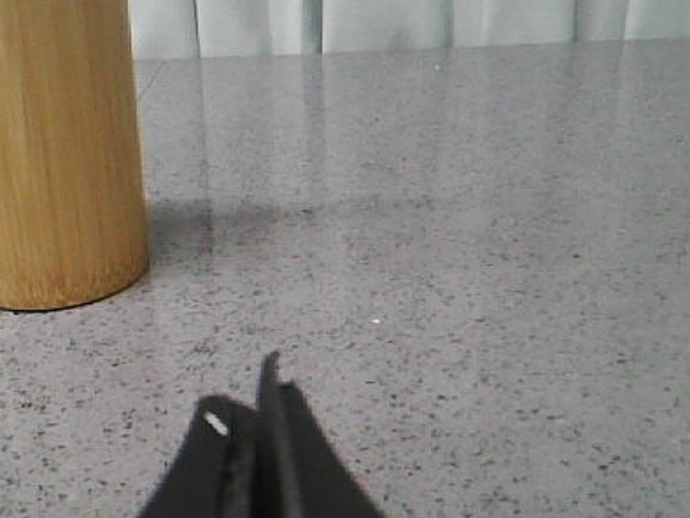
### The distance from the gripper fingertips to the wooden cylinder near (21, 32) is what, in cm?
22.5 centimeters

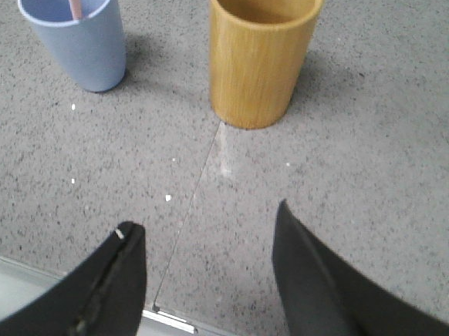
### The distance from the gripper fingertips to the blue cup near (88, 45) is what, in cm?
25.3 centimeters

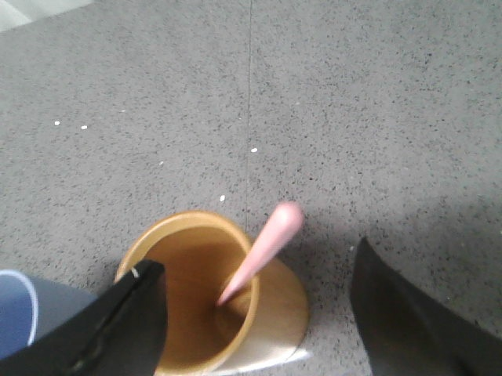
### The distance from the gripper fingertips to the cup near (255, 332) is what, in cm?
7.8 centimeters

